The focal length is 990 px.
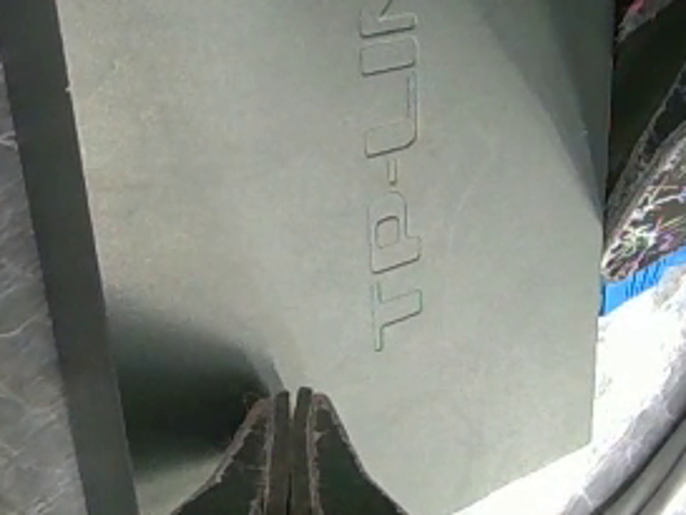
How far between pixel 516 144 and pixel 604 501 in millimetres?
134

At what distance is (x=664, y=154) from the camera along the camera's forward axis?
0.172 meters

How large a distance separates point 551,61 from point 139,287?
8.0 cm

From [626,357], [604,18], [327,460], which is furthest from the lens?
[626,357]

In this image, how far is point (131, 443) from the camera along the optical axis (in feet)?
0.461

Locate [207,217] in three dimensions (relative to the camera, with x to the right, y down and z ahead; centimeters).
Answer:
(-1.9, -0.6, 13.7)

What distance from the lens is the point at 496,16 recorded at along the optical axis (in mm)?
157

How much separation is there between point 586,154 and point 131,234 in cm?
8.8

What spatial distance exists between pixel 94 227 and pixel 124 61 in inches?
0.86

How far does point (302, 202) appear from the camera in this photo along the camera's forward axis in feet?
0.476

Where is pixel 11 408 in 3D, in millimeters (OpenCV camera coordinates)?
(-53, 24, 153)

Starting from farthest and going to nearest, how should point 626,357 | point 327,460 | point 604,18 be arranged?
point 626,357
point 604,18
point 327,460

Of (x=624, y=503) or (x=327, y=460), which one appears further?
(x=624, y=503)

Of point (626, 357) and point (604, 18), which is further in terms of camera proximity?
point (626, 357)

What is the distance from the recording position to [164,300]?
5.39 inches

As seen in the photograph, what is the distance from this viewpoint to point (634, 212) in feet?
0.604

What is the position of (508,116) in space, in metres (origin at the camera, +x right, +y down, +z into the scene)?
(0.027, -0.023, 0.165)

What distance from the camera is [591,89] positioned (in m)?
0.175

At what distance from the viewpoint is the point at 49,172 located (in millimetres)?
135

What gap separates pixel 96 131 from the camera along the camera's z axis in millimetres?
124

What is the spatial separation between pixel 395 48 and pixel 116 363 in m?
0.061
